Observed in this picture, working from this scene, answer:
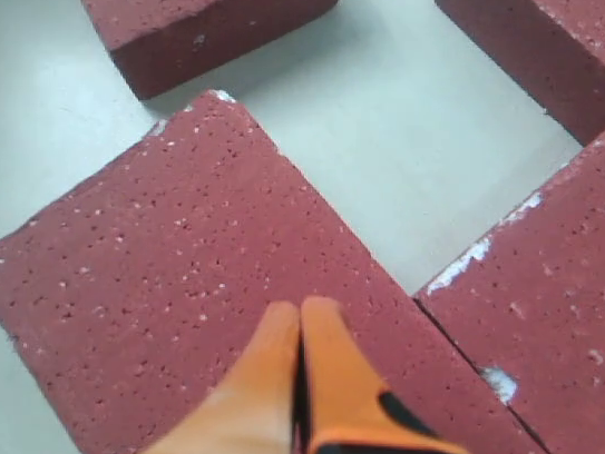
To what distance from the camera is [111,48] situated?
0.231 metres

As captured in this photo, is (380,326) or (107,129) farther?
(107,129)

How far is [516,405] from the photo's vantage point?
19.1cm

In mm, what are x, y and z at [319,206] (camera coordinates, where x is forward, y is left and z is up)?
(210, -6, 8)

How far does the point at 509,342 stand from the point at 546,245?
3.9 centimetres

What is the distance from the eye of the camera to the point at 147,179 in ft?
0.706

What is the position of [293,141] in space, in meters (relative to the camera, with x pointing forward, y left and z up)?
(0.269, 0.004, 0.042)

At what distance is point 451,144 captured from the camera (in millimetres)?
267

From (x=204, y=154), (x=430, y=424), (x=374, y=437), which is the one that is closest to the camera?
(x=374, y=437)

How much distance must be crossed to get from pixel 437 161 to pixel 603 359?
0.112 m

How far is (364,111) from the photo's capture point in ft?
0.894

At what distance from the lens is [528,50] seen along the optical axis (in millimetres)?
252

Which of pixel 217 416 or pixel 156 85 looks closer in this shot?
pixel 217 416

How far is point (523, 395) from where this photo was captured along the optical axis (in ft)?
0.630

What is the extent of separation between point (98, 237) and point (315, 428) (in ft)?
0.524

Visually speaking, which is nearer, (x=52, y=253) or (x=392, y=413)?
(x=392, y=413)

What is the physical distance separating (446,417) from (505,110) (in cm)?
15.5

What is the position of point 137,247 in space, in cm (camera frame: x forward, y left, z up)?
(20.9, 6.2, -0.8)

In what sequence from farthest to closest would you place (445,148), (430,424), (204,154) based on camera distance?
(445,148) → (204,154) → (430,424)

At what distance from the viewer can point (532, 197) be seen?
0.691 ft

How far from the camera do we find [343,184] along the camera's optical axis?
0.863ft

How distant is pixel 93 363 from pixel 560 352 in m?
0.164

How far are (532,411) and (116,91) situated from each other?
235 millimetres
